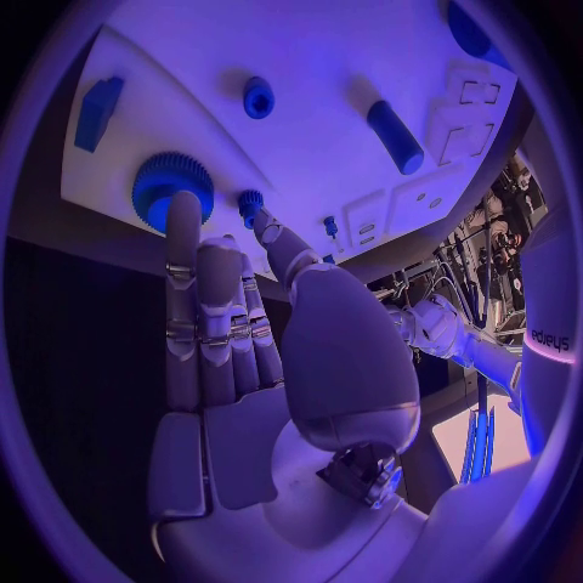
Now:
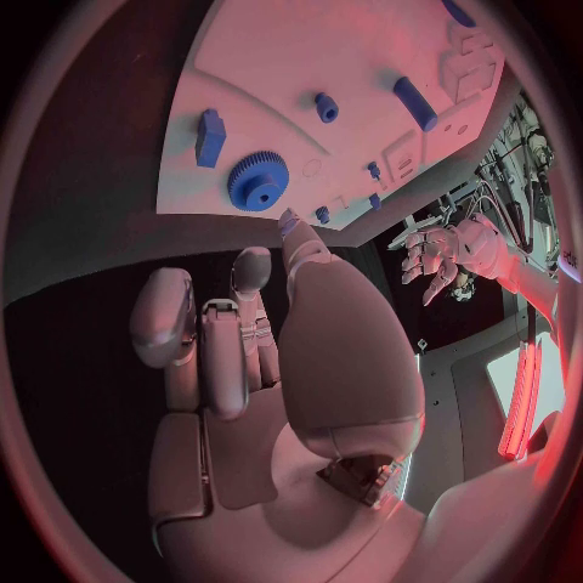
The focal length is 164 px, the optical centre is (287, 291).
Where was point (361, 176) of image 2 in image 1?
[315, 230]
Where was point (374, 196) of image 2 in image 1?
[329, 257]
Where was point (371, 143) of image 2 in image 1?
[330, 190]
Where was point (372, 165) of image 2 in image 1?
[329, 220]
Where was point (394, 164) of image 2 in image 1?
[354, 226]
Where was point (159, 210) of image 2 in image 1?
[63, 195]
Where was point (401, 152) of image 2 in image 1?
[365, 212]
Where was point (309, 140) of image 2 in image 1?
[243, 156]
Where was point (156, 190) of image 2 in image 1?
[62, 167]
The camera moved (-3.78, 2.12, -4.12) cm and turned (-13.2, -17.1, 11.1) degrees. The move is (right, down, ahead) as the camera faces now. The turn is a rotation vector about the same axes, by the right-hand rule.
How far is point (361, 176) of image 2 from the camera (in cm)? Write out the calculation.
Match in image 1: (315, 230)
Lens distortion: too large to triangulate
Depth by eye ≈ 20.7 cm
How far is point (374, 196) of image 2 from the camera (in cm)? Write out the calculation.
Match in image 1: (329, 257)
Lens distortion: too large to triangulate
Depth by eye ≈ 27.2 cm
